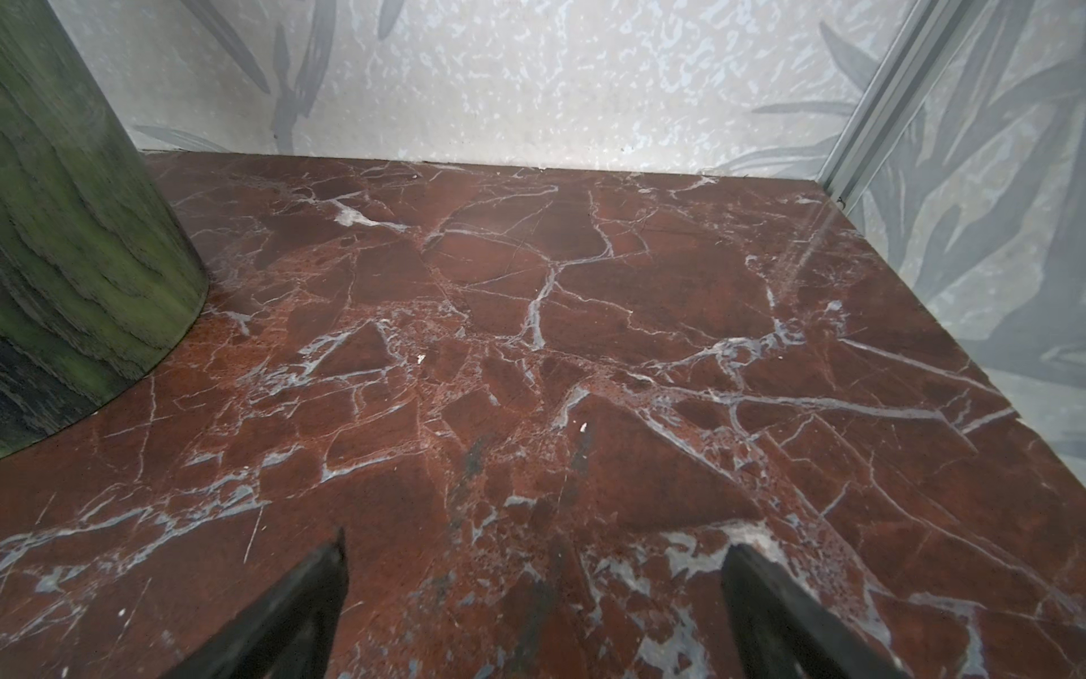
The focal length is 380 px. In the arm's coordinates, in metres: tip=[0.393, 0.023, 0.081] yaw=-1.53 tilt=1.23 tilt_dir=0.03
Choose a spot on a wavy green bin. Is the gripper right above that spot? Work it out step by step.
Wavy green bin: pixel (103, 279)
Going straight down, the gripper lands at: (522, 623)
Offset right in the picture: about -0.206 m
Offset up in the picture: about 0.124 m
Picture right, in the arm's axes = (cos(yaw), sin(yaw)) = (cos(-1.53), sin(-1.53)) = (0.041, -0.999)
Picture up, in the arm's axes = (-sin(yaw), cos(yaw)) = (0.999, 0.041)
Move = offset right * picture right + offset up * picture up = -0.206 * (0.041, -0.999) + 0.124 * (0.999, 0.041) = (0.115, 0.211) m
Goal = tip + move = (0.393, 0.023) + (0.115, 0.211) = (0.508, 0.234) m
Distance to move = sqrt(0.115^2 + 0.211^2) = 0.240 m
Lined up (within 0.02 m)? 0.240 >= 0.02, so no
